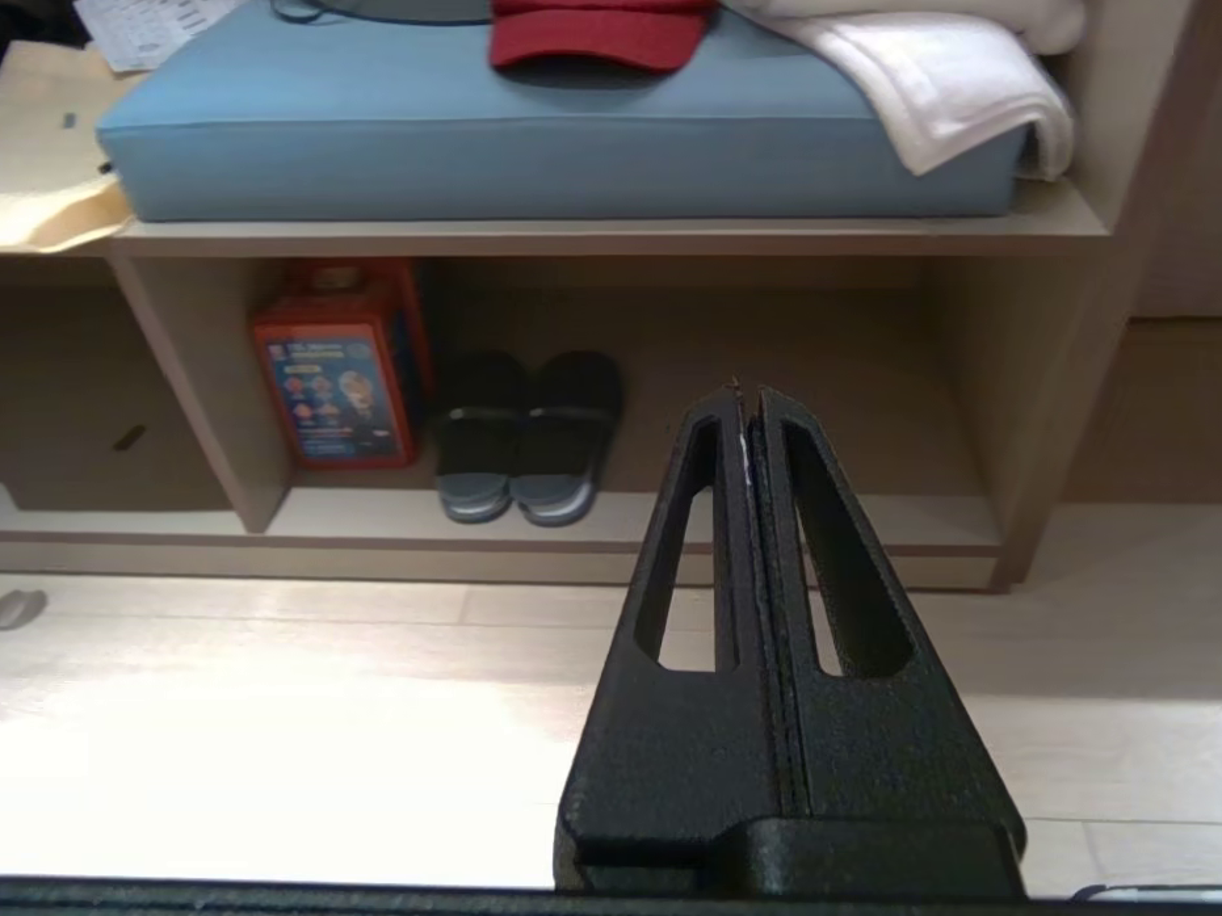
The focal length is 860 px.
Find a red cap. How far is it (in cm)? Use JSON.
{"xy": [620, 15], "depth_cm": 66.6}
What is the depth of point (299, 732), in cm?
81.6
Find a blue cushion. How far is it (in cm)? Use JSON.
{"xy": [334, 120], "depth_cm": 63.6}
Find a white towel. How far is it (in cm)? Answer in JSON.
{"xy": [952, 80], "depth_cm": 60.9}
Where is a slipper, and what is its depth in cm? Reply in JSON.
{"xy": [561, 445], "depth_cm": 95.3}
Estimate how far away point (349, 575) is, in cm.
94.3
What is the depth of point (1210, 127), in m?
1.088
